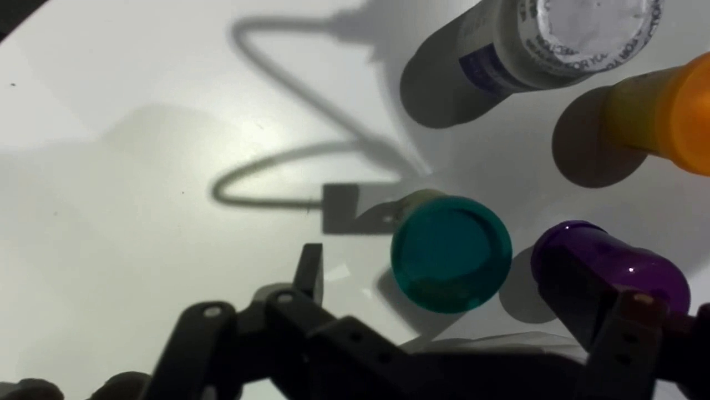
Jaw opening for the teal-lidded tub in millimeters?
51 mm.
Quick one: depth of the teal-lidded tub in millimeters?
176 mm.
